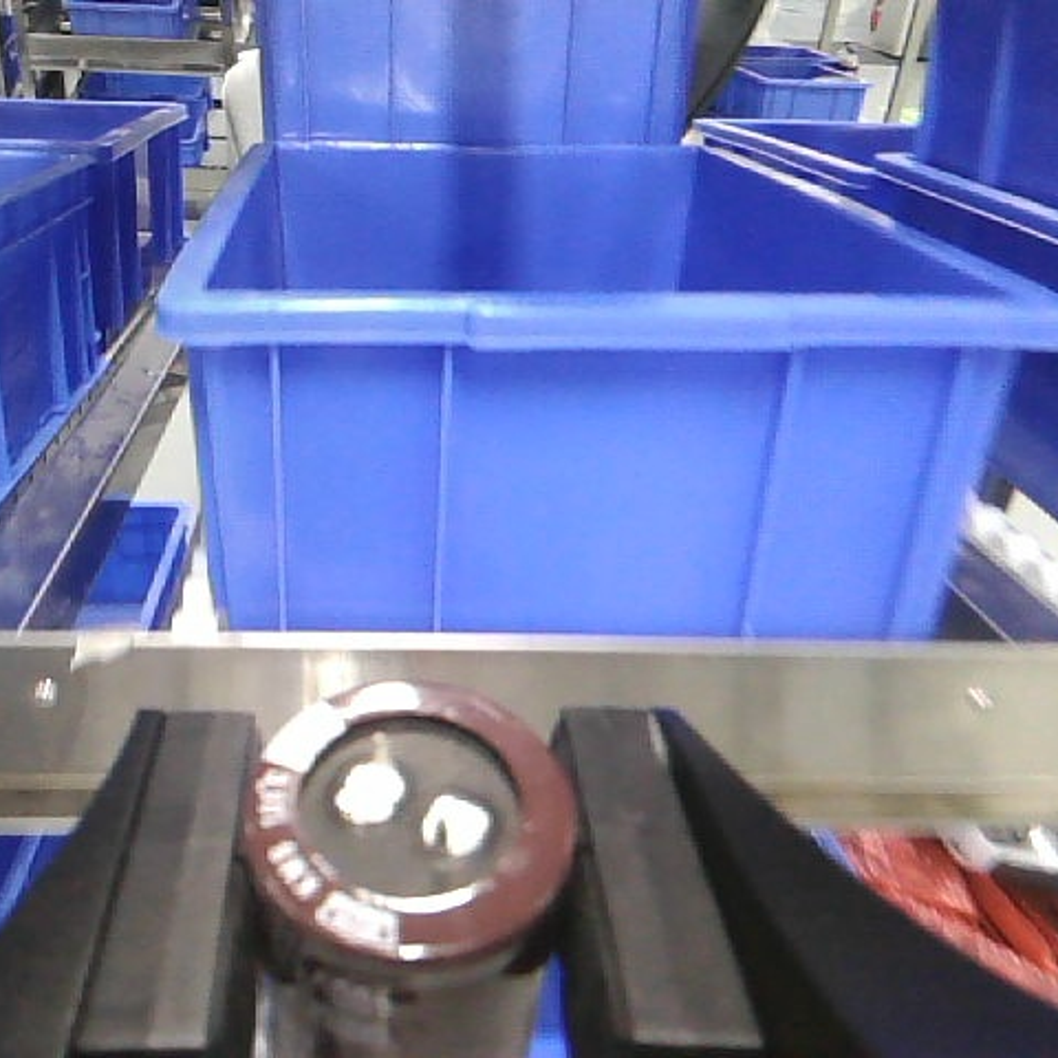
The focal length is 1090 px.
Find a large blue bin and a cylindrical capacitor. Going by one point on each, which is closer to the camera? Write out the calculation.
Large blue bin: pixel (501, 402), depth ≈ 43.0 cm
Cylindrical capacitor: pixel (408, 816), depth ≈ 9.3 cm
Comparison: 9.3 < 43.0
Closer: cylindrical capacitor
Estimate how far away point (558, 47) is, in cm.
79.5
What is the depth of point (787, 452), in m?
0.443
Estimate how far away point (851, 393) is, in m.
0.433
